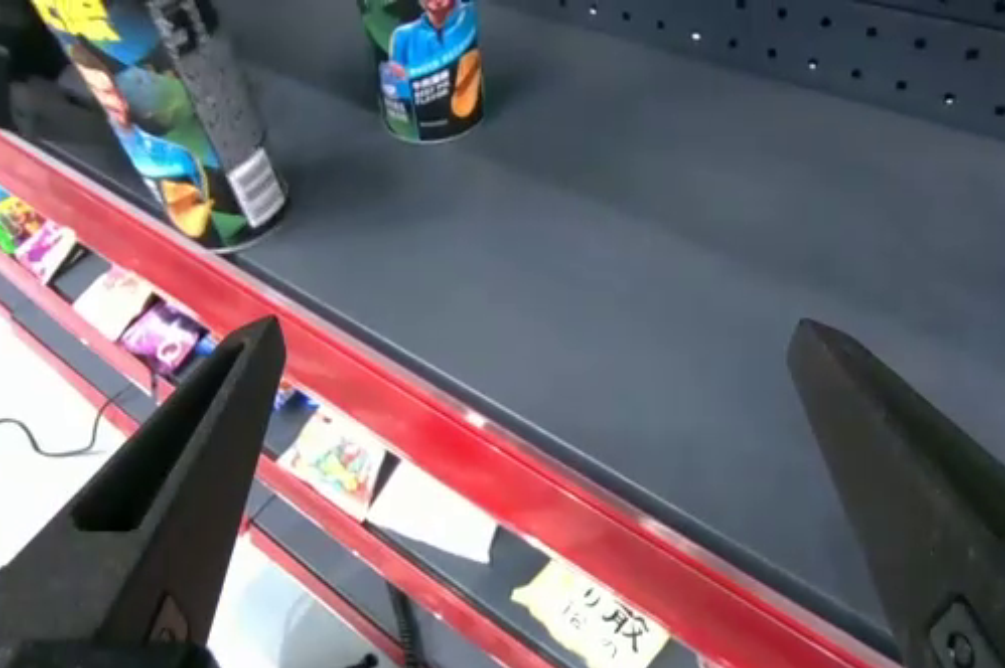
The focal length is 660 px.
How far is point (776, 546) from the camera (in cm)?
22.9
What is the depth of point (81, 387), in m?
1.47
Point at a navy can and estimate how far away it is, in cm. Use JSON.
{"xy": [419, 31], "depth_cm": 33.2}
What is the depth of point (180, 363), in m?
0.84
